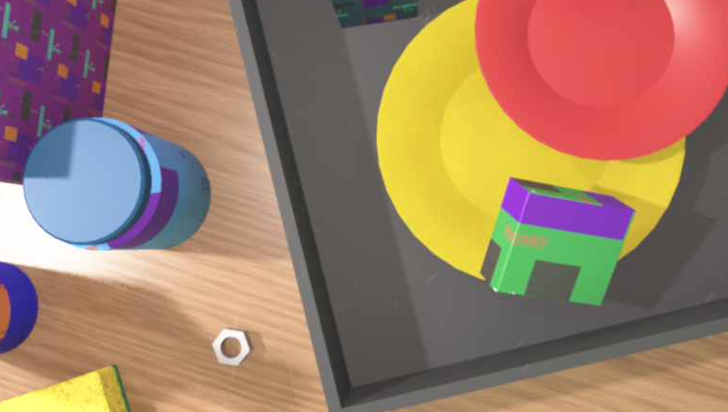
Could you estimate how far the box seen at (555, 242) is from the camera, in metres?
Answer: 0.474m
In terms of distance to the camera, which is greater: the nut seen at (224, 353) or the jar seen at (114, 187)?
Answer: the nut
What is the distance between the camera and the point at (49, 242), in metres?
Answer: 0.582m
Estimate how far the nut seen at (224, 353) lies from the jar seen at (114, 187) in the physical scene. Give it in metres.
Answer: 0.177m
How far from the camera would you say the plate seen at (606, 57) is, in metres?
Answer: 0.523m
Need depth of the point at (136, 118) from the camera. Give it in metres.
Answer: 0.582m
Give me the direct distance from the box seen at (555, 242) to the plate seen at (606, 57). Give it in metres.
Answer: 0.149m
